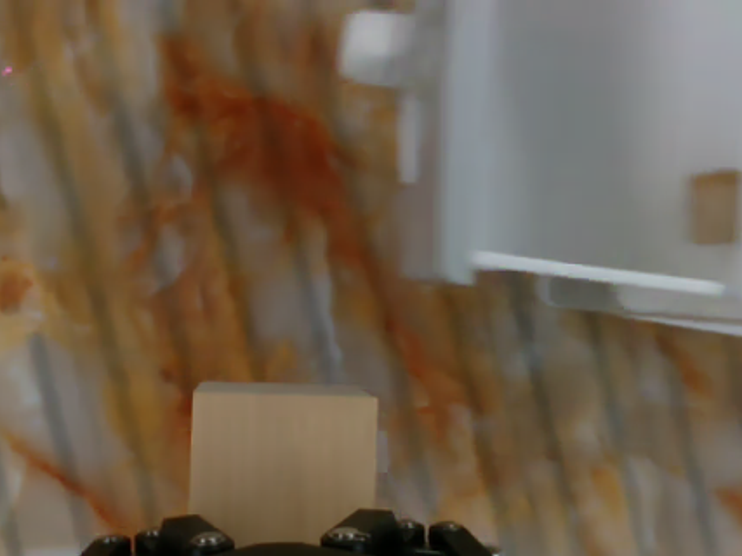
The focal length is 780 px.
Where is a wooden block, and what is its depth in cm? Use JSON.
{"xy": [718, 188], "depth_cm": 30.1}
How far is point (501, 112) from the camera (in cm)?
36.8
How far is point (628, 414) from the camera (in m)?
0.47
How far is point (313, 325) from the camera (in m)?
0.46
